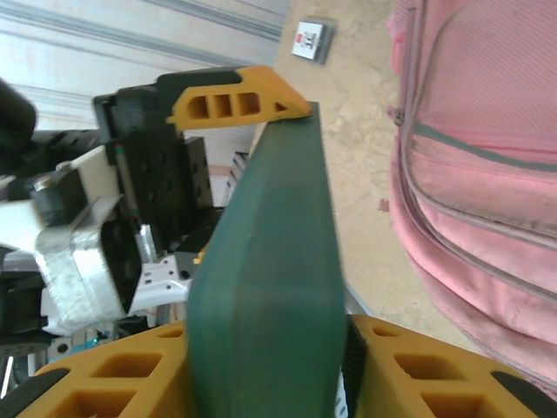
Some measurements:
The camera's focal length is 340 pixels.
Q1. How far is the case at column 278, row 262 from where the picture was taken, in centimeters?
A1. 6.7 cm

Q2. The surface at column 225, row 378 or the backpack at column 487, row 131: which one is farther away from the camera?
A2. the backpack at column 487, row 131

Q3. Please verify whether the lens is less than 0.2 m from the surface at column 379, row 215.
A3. no

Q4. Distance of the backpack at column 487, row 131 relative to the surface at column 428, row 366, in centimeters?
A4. 17.4 cm

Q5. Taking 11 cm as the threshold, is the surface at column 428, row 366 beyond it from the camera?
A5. no

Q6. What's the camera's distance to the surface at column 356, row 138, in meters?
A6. 0.419 m

